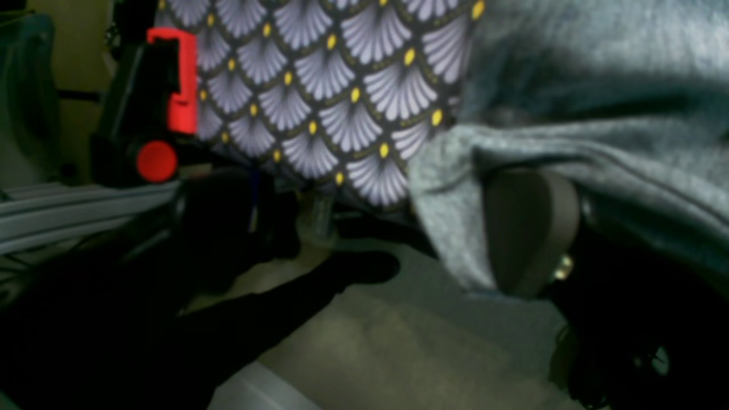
> If I'm looking through this camera, how far away is point (289, 361)?
1211mm
> What distance separates point (355, 393) from the camera?
1107mm
> What depth does the camera see point (327, 331) at?
1113mm
> Estimate how far from the lens point (195, 122) is.
185mm
> how far between point (195, 122) and point (399, 393)
1102mm
